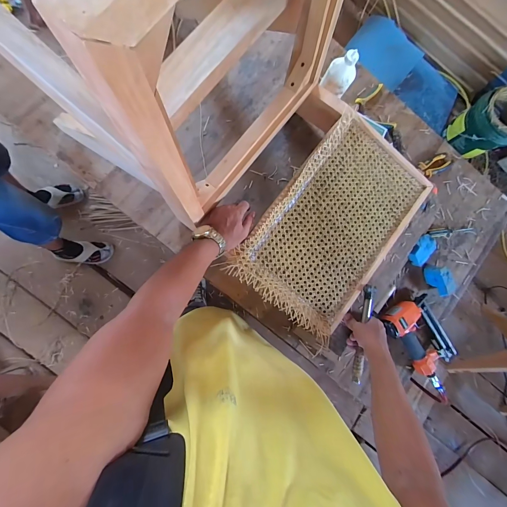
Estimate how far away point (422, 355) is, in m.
0.79
